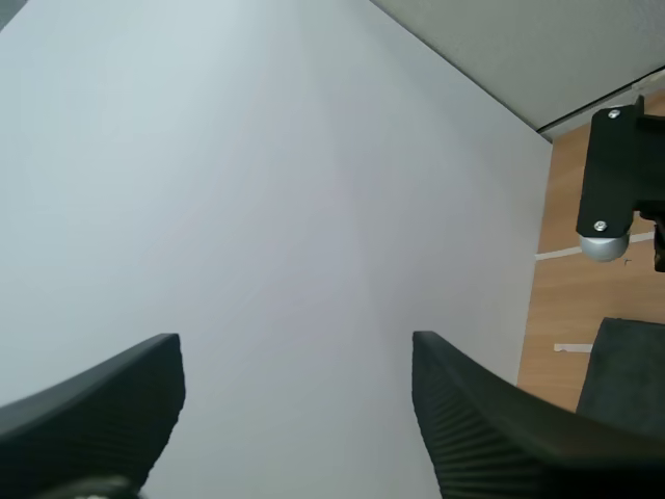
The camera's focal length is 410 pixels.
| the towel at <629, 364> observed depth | 0.479m. |
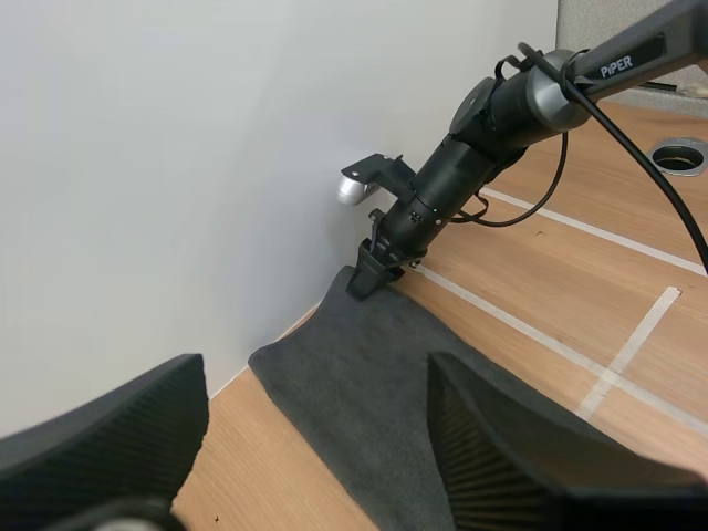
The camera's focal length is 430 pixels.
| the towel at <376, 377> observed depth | 0.444m. |
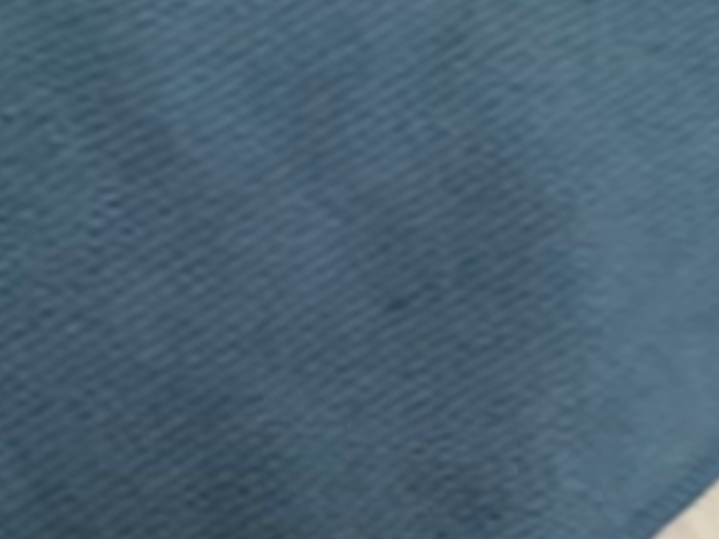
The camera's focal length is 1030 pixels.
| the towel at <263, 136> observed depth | 0.143m. |
